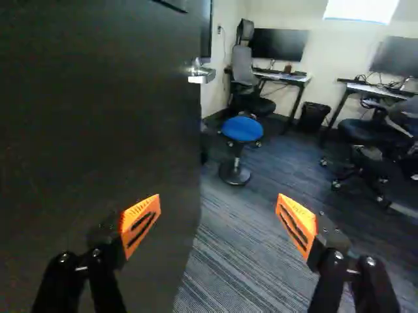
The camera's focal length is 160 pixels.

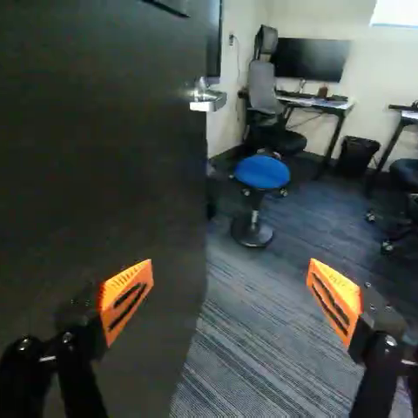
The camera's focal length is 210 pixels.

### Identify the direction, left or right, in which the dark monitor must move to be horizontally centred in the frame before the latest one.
left

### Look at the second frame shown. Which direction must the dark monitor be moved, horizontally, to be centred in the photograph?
left

